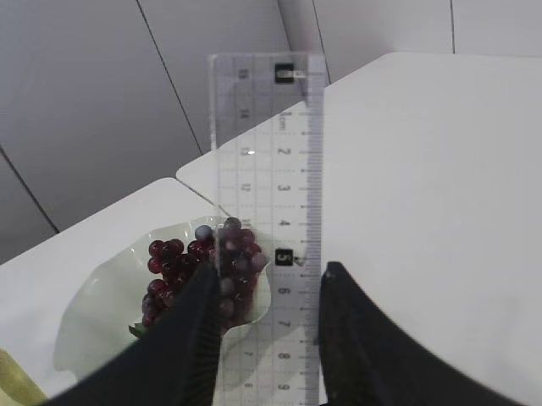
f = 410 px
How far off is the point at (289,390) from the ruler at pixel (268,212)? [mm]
Approximately 56 millimetres.
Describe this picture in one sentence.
A gripper with two dark fingers holds a clear ruler upright above a white surface, with a pale dish of dark red grapes behind it and part of a yellowish object at the lower left edge.
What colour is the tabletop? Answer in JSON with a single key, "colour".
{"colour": "white"}
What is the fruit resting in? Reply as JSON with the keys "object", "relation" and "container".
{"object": "grapes", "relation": "in", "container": "dish"}
